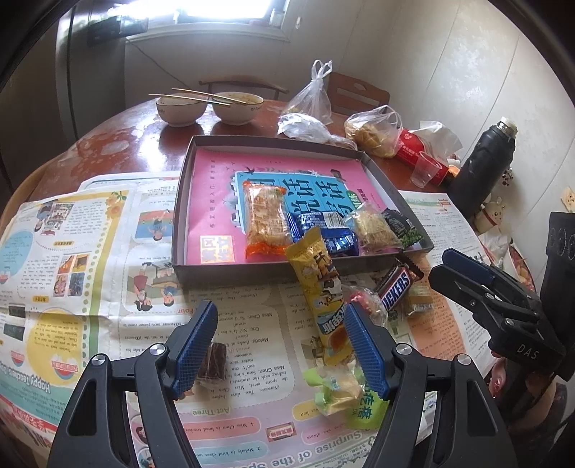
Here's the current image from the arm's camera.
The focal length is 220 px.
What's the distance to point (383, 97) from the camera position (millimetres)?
About 1021 mm
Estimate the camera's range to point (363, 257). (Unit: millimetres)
About 206 mm
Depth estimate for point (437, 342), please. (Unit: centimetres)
About 20.3 cm
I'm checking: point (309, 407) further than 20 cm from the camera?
No
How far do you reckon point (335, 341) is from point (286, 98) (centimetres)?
About 135.3 cm
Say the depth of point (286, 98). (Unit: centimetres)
About 111.7 cm
